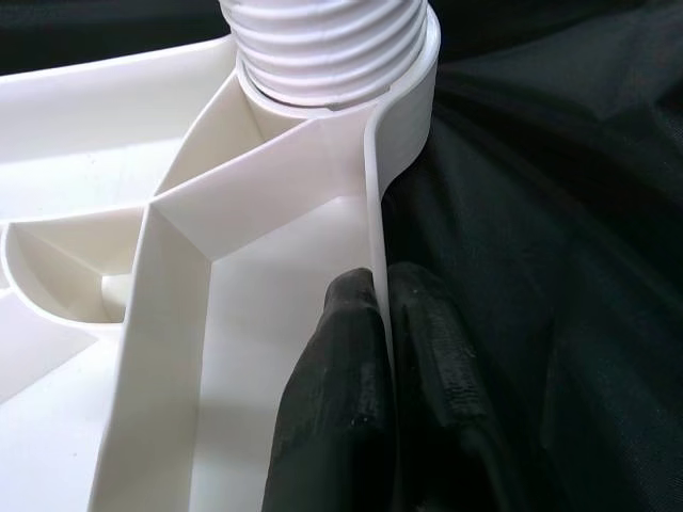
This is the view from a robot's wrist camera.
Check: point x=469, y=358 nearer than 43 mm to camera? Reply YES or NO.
NO.
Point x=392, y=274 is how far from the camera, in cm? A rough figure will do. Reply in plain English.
Point x=392, y=274 sits 9 cm from the camera.
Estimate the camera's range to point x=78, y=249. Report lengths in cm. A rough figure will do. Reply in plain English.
Looking through the camera, point x=78, y=249 is about 15 cm away.
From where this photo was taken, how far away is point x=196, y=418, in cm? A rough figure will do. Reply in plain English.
The camera sees point x=196, y=418 at a depth of 13 cm.
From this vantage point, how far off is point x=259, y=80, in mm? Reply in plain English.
The distance from the camera to point x=259, y=80 is 122 mm.
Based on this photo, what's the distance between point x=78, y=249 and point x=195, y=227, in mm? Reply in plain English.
distance from point x=78, y=249 to point x=195, y=227 is roughly 44 mm
